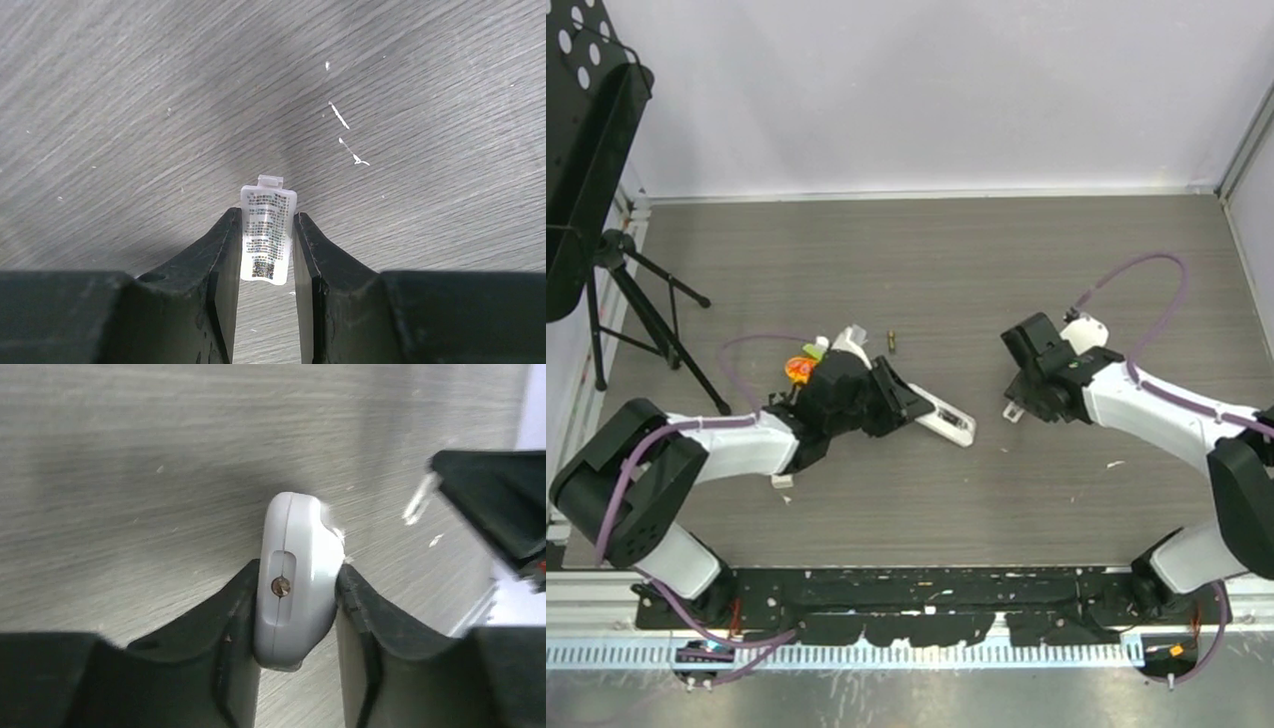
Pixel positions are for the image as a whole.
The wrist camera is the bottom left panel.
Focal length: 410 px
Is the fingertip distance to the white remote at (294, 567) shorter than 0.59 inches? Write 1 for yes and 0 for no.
0
